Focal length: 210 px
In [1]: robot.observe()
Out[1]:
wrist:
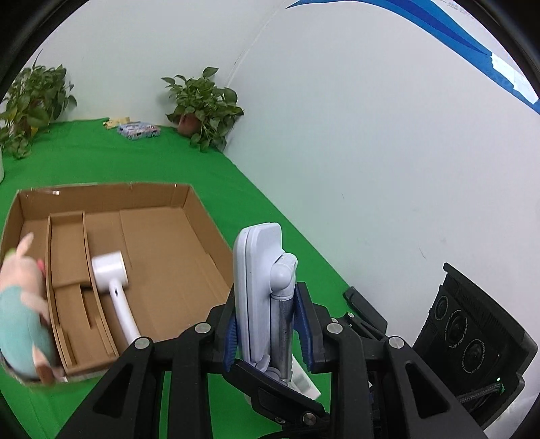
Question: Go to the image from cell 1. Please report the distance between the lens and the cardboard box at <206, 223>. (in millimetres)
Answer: 435 mm

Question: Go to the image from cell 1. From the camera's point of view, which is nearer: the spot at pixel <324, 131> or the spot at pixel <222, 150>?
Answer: The spot at pixel <324, 131>

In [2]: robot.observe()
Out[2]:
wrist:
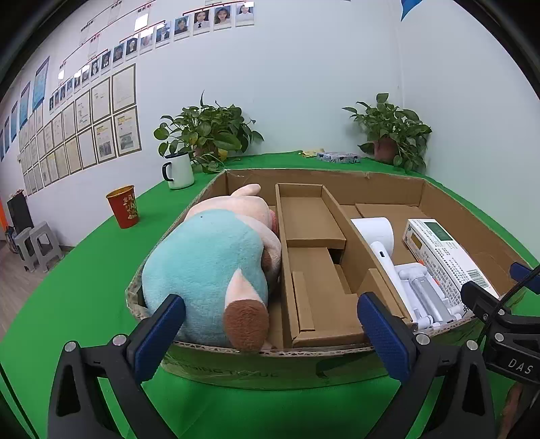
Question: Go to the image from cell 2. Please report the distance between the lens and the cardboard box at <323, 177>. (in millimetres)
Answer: 388 mm

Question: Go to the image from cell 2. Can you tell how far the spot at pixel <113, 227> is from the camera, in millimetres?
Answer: 409 mm

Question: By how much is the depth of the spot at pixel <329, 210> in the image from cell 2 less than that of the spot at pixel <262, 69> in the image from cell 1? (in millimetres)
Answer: 501 mm

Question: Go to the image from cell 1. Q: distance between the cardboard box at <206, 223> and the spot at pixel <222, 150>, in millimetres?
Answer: 715 mm

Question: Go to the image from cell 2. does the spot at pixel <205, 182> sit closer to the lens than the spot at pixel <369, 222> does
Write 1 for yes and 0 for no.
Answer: 0

